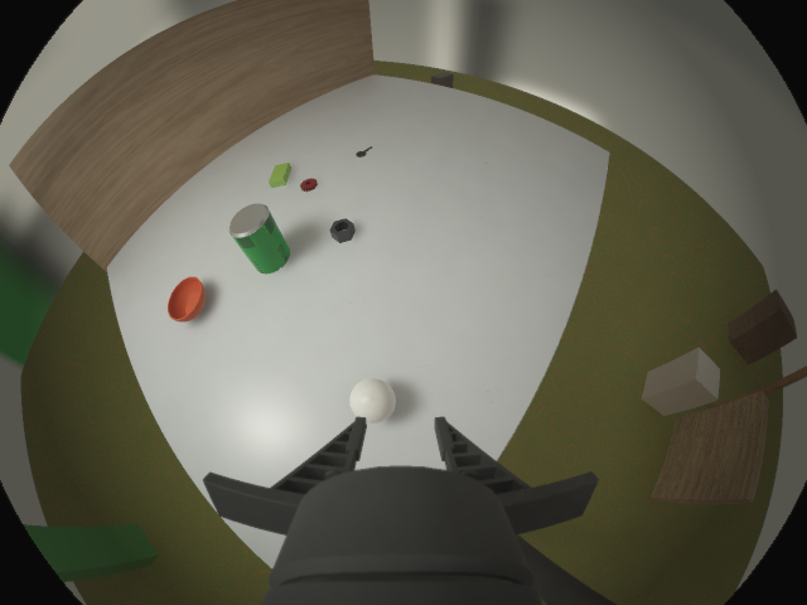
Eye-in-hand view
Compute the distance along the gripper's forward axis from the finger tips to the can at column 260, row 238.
26.0 centimetres.
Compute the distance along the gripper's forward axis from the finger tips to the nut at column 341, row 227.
37.1 centimetres.
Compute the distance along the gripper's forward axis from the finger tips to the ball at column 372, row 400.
16.0 centimetres.
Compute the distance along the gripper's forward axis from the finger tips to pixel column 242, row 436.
17.9 centimetres.
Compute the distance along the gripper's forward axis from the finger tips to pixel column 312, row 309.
28.9 centimetres.
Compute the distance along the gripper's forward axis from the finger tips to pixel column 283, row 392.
21.8 centimetres.
